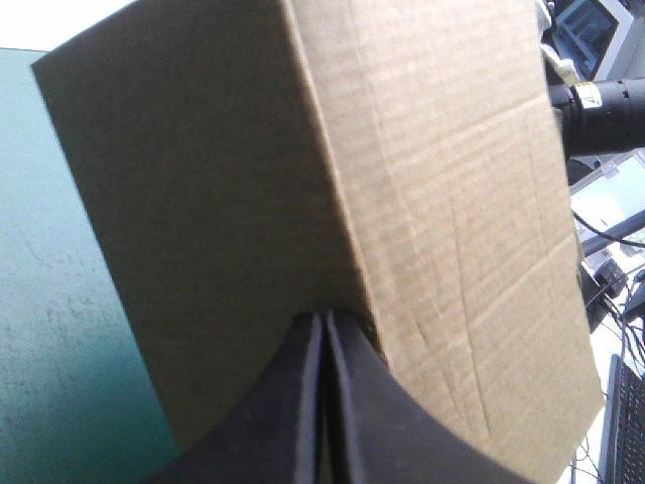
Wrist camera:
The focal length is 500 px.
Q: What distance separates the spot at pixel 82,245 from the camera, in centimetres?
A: 48.6 centimetres
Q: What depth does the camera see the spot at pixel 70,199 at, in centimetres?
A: 50.5 centimetres
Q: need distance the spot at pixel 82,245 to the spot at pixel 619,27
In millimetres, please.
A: 3232 millimetres
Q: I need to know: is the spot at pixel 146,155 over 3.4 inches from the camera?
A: Yes
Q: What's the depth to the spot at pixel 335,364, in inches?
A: 3.6 inches
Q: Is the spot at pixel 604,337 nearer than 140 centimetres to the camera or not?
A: Yes
